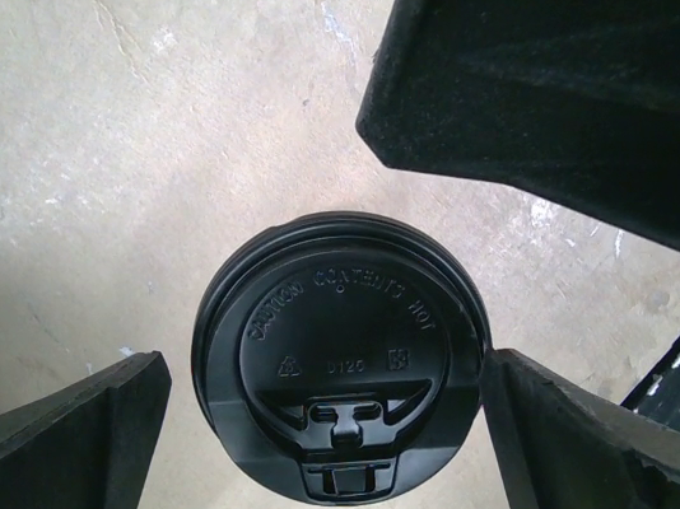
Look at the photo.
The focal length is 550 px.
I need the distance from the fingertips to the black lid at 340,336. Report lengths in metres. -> about 0.008 m
